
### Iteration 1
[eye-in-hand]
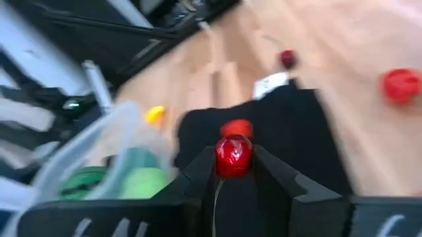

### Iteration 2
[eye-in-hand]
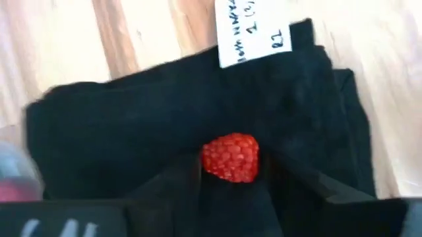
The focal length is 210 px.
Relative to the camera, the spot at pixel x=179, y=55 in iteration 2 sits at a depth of 118mm.

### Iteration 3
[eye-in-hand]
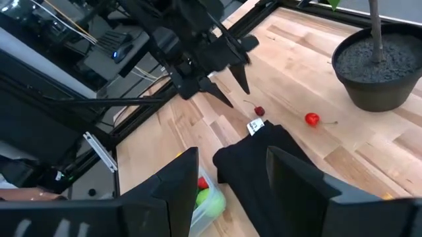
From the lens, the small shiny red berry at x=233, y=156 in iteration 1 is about 96mm away.

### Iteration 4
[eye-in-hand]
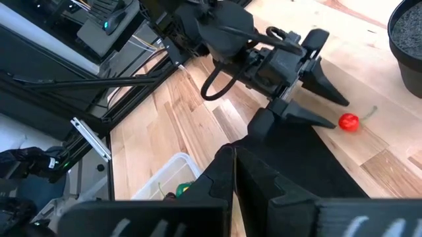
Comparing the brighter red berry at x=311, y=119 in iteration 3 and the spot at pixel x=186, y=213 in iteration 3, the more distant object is the brighter red berry at x=311, y=119 in iteration 3.
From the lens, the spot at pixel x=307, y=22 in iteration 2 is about 104mm away.
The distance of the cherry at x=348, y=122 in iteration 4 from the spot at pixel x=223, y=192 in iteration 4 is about 291mm.
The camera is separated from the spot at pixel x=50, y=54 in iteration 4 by 2760mm.
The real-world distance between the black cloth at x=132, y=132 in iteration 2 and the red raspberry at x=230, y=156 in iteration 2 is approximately 45mm.
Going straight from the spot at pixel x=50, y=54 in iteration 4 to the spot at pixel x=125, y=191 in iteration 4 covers 3154mm.
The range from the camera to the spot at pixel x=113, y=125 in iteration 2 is 92mm.
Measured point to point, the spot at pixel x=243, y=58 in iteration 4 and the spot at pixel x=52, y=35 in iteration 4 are 3709mm apart.
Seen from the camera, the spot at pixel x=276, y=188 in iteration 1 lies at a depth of 69mm.
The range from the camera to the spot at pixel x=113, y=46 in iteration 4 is 896mm.
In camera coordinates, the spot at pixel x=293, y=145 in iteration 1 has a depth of 177mm.
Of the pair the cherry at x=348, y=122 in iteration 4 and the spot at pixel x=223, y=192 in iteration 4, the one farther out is the cherry at x=348, y=122 in iteration 4.
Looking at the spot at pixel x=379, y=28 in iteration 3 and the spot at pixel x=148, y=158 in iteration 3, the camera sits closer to the spot at pixel x=379, y=28 in iteration 3.
